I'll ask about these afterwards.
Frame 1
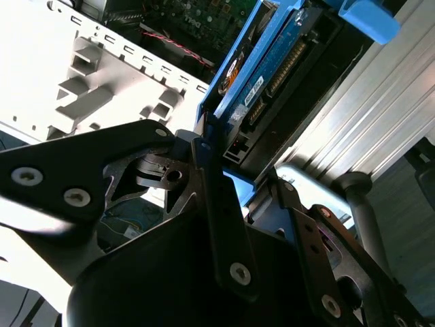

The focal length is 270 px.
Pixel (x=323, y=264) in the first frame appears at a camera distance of 8.4 centimetres.
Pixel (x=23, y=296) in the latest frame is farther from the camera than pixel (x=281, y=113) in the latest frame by 84.9 centimetres.
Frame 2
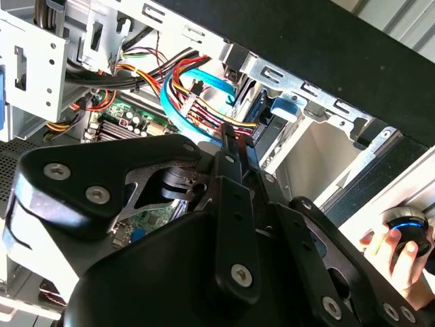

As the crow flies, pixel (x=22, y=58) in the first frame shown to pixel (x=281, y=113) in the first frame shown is 54.0 centimetres.
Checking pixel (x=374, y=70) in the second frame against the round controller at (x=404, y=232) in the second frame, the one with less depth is pixel (x=374, y=70) in the second frame.
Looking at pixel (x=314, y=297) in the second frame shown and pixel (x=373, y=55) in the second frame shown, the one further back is pixel (x=373, y=55) in the second frame shown.
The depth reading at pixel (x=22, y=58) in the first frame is 47.7 centimetres.
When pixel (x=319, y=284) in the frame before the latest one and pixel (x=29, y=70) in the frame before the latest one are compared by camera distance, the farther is pixel (x=29, y=70) in the frame before the latest one.
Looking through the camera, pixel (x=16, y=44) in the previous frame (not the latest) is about 46.5 centimetres away.
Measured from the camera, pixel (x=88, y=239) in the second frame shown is 6.9 centimetres away.
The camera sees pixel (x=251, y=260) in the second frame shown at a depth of 6.9 centimetres.
